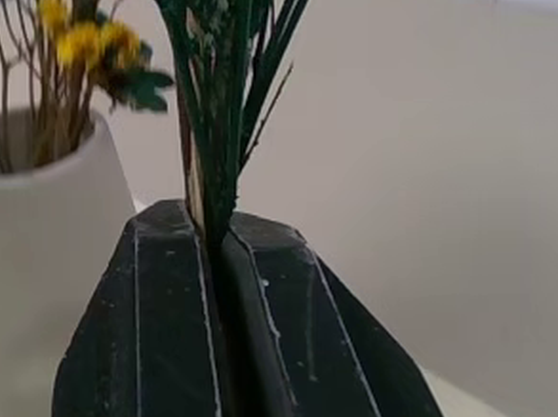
- Is the taller vase at (31, 256) out past 40 centimetres from the camera?
- No
- Could you check which is nearer to the camera, pixel (233, 151) or pixel (48, 130)?
- Pixel (233, 151)
- what's the real distance the taller vase at (31, 256) to pixel (233, 151)
- 14.9 centimetres
- Pixel (0, 189) vs pixel (239, 23): is the first one nearer the camera?
- No
- Length of the straight line joining pixel (250, 339) and pixel (98, 61)?
- 16.3 centimetres
- What is the depth value of pixel (103, 158)?
- 23.3 centimetres
